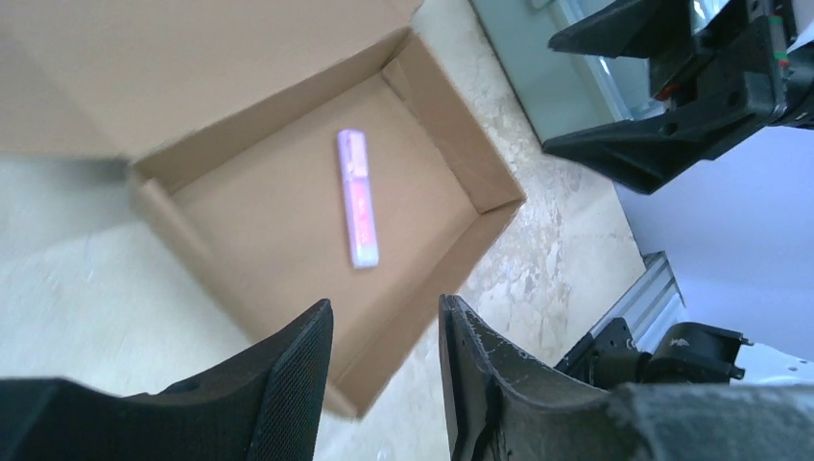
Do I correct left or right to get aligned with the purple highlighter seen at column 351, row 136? left
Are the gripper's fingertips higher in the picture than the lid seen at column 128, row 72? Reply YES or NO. NO
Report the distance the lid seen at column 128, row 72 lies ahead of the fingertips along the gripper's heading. 143 millimetres
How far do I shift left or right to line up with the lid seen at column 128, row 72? left by 154 millimetres
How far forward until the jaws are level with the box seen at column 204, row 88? 151 millimetres
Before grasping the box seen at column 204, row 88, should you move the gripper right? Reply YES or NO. NO
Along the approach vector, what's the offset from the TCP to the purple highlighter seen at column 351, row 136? 211 millimetres
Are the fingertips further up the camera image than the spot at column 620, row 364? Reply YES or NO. YES
